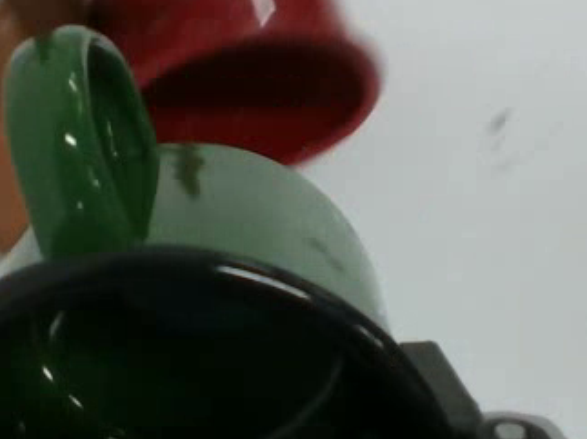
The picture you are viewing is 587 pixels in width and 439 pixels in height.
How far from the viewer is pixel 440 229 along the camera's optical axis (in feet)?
1.467

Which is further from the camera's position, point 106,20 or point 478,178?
point 478,178

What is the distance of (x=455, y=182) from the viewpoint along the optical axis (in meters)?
0.454

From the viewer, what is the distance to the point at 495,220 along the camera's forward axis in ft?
1.469

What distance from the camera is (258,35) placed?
0.342m

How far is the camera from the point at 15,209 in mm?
438

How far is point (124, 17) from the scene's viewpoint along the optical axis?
14.00 inches

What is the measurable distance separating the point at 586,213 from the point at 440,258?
0.197ft

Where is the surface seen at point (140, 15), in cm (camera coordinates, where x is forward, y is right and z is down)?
(35.3, -4.9, -6.5)

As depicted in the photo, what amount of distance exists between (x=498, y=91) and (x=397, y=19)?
0.054 m

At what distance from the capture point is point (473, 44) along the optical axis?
47.6 cm

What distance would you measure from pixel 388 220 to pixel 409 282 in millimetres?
27

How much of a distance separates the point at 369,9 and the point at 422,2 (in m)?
0.023

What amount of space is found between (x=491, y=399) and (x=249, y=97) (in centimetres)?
14.8

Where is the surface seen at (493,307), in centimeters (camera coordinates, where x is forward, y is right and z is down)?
(43.5, 7.8, 3.5)

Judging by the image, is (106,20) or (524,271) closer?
(106,20)

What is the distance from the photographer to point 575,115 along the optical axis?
463 millimetres

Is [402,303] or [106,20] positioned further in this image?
[402,303]

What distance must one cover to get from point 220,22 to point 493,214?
0.521ft

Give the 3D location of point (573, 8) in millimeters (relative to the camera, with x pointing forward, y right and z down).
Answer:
(481, 117, -89)

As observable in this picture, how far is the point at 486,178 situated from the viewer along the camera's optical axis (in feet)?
1.490
